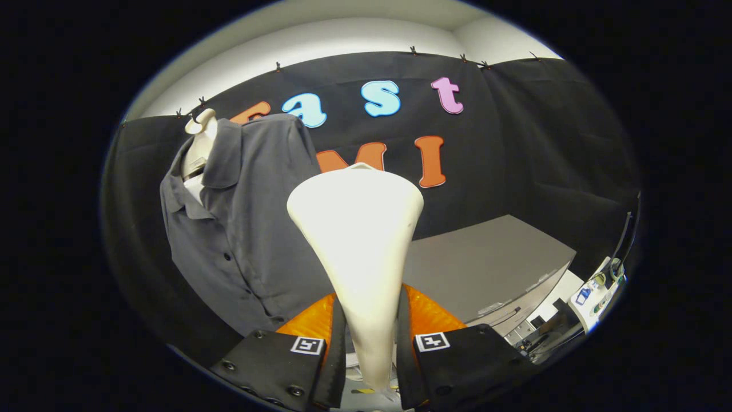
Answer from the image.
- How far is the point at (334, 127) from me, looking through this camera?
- 817 mm
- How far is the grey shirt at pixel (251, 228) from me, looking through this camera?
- 261 mm
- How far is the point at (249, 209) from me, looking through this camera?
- 259 mm
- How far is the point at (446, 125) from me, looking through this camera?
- 900 mm
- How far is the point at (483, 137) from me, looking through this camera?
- 933 mm
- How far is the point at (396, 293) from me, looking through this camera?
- 118 mm
